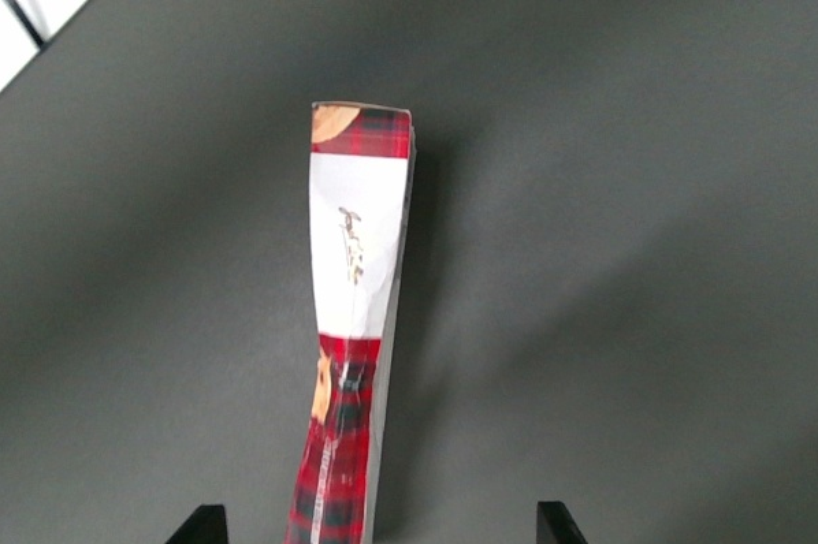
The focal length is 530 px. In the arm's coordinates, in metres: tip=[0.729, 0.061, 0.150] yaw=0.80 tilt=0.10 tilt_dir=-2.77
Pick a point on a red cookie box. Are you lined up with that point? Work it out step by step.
Red cookie box: at (352, 343)
Spot straight below the gripper: (416, 396)
Error right in the picture ≈ -0.018 m
Error up in the picture ≈ 0.043 m
Picture right, in the arm's axes = (cos(yaw), sin(yaw)) = (cos(0.80), sin(0.80)) = (0.697, 0.717)
Picture up, in the arm's axes = (-sin(yaw), cos(yaw)) = (-0.717, 0.697)
Move = error right × picture right + error up × picture up = -0.018 × (0.697, 0.717) + 0.043 × (-0.717, 0.697) = (-0.043, 0.017) m
Target = tip + move = (0.729, 0.061) + (-0.043, 0.017) = (0.686, 0.078) m
Length of the move = √((-0.043)² + 0.017²) = 0.046 m
Lined up (within 0.02 m)? 0.046 ≥ 0.02, so no
